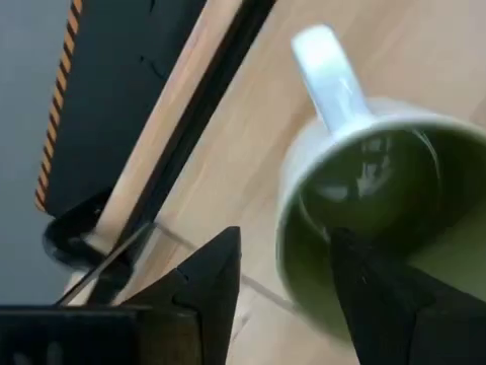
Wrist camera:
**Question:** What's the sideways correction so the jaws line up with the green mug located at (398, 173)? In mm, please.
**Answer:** 68 mm to the right.

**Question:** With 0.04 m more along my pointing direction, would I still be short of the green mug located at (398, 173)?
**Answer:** Yes.

